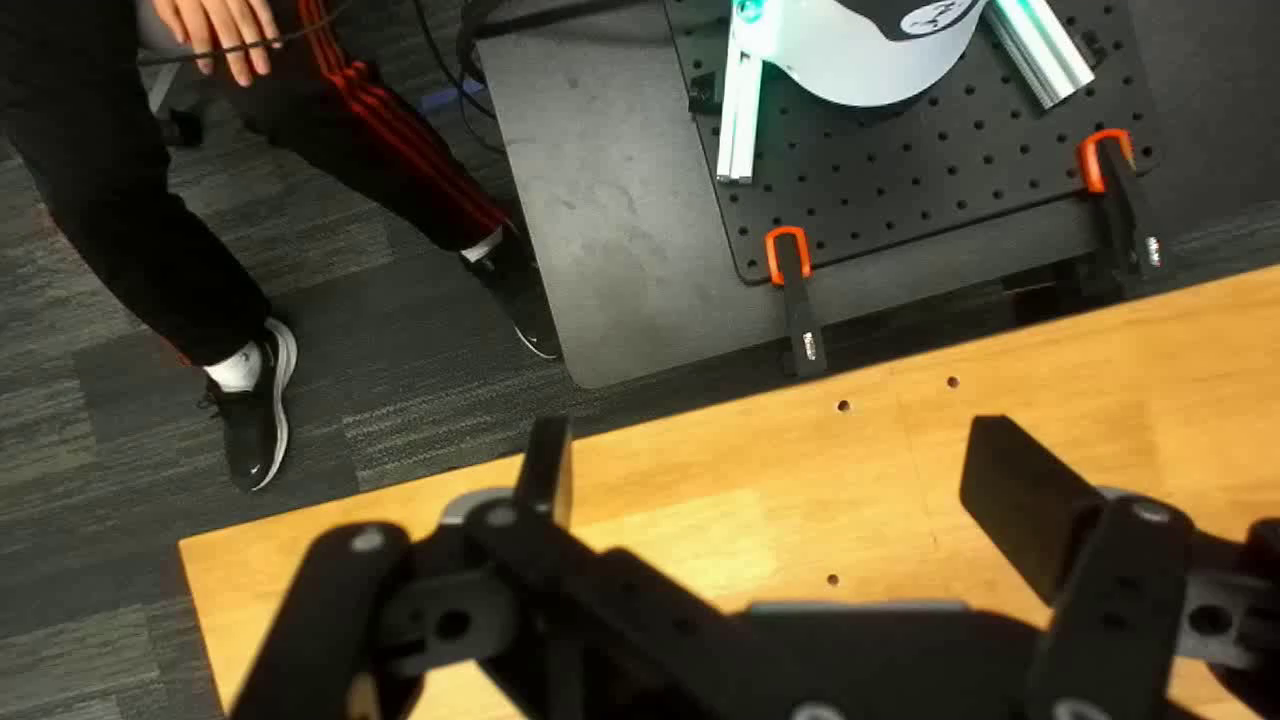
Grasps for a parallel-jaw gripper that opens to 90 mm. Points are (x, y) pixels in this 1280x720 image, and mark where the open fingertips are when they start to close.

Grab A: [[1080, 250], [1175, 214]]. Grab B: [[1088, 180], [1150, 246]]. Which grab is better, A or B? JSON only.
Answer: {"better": "A", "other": "too_narrow"}

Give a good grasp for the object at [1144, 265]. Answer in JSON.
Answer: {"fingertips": [[1075, 222], [1164, 196]]}

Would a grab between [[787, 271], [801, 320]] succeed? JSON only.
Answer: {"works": false, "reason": "too_narrow"}

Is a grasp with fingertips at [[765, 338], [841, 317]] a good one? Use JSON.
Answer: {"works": true}

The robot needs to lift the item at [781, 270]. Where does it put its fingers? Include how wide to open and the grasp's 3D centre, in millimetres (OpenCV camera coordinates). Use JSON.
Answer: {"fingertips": [[768, 300], [820, 291]], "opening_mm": 39, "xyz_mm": [114, -51, 551]}

